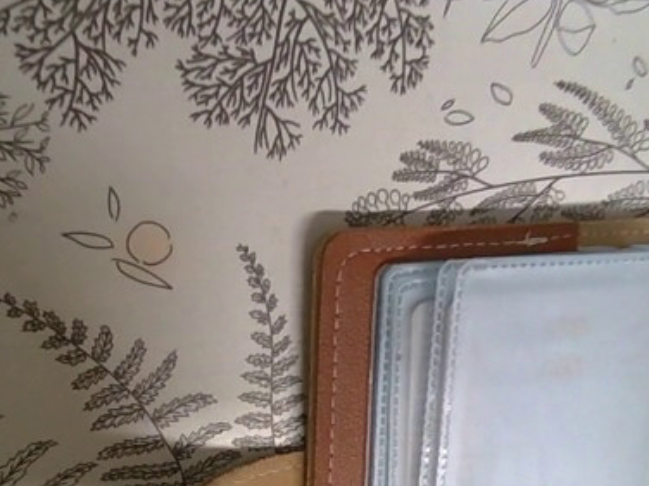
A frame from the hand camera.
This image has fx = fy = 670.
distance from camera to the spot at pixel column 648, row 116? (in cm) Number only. 15.2
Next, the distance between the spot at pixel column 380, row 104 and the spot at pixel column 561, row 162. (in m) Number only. 0.044
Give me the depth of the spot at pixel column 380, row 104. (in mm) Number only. 123
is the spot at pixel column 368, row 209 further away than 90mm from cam Yes.
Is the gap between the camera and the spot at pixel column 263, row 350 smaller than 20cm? Yes.
